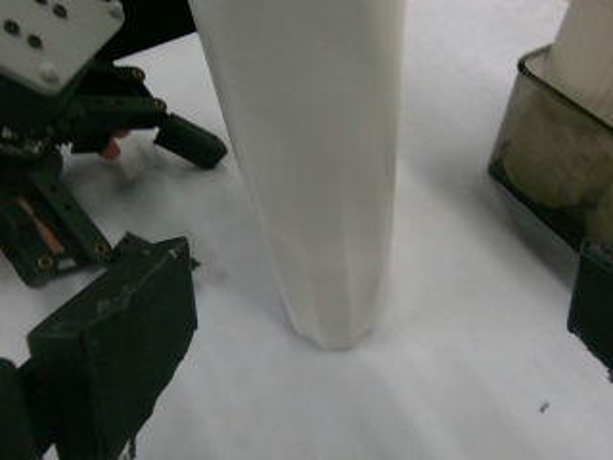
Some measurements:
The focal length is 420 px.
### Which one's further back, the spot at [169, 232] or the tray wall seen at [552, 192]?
Looks like the spot at [169, 232].

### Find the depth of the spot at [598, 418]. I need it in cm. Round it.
I'd estimate 17 cm.

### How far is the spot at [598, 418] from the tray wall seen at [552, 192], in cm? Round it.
Just about 11 cm.

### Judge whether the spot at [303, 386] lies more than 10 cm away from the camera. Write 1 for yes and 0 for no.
1

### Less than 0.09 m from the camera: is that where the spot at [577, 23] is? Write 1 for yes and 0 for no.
0

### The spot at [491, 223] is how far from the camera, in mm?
The spot at [491, 223] sits about 233 mm away.

